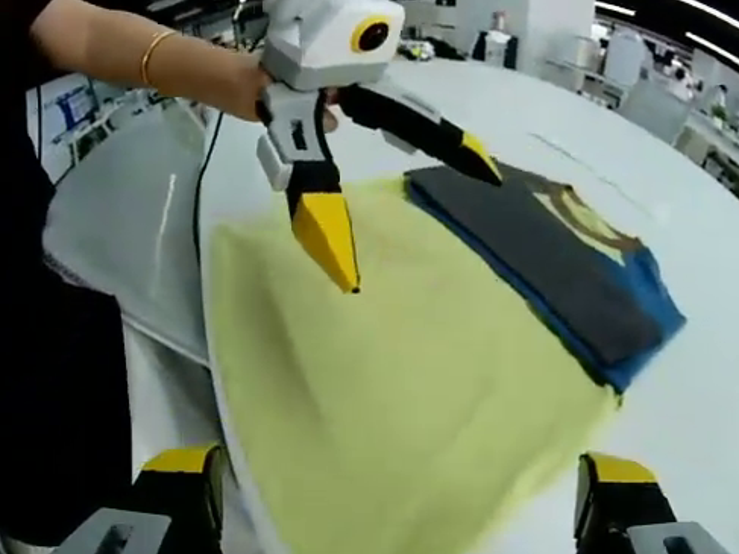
the point at (498, 190) z distance from camera (millimetres) = 351
camera-to-point at (327, 175) distance (millimetres) = 136
depth reading for the point at (231, 187) (millimetres) = 416
greater camera distance (the point at (343, 164), the point at (211, 365)) = point at (343, 164)
3D distance between the point at (327, 175) and the point at (498, 190) (millimetres) = 281
camera depth of the point at (405, 146) (millimetres) = 224
camera depth of the point at (135, 433) (millimetres) = 160
